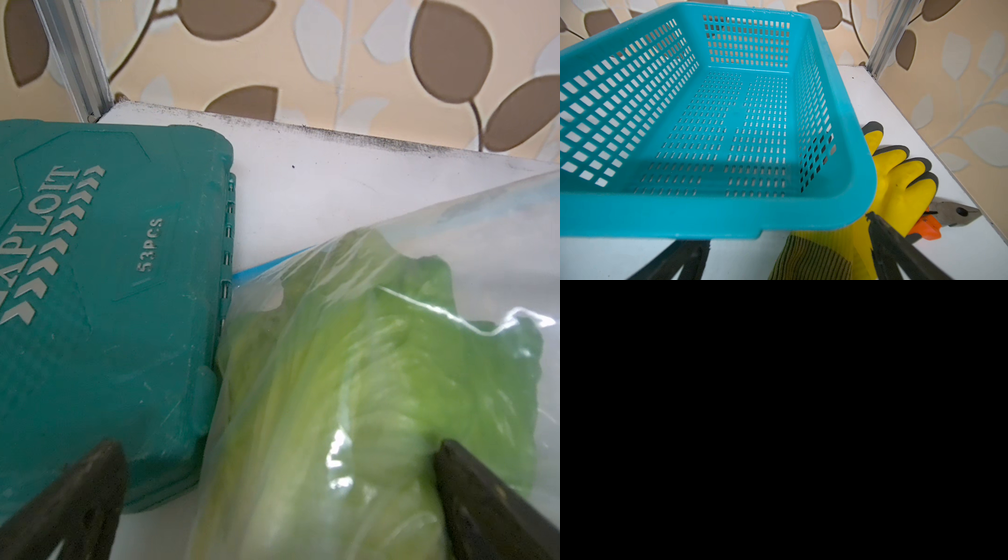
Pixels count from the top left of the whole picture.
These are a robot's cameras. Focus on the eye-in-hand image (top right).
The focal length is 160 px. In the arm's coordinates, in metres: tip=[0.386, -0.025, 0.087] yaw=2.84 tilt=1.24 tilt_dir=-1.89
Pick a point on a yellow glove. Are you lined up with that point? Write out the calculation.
Yellow glove: at (898, 184)
Going straight down, the gripper lands at: (788, 226)
Gap right in the image ≈ 0.127 m
Gap up in the image ≈ 0.058 m
Image right, in the arm's axes = (cos(yaw), sin(yaw)) = (cos(2.84), sin(2.84)) = (-0.955, 0.297)
Image up, in the arm's axes = (-sin(yaw), cos(yaw)) = (-0.297, -0.955)
Move = gap right × image right + gap up × image up = 0.127 × (-0.955, 0.297) + 0.058 × (-0.297, -0.955) = (-0.139, -0.018) m
Goal = tip + move = (0.386, -0.025) + (-0.139, -0.018) = (0.247, -0.043) m
Length of the move = √((-0.139)² + (-0.018)²) = 0.140 m
Lined up (within 0.02 m)? 0.140 ≥ 0.02, so no
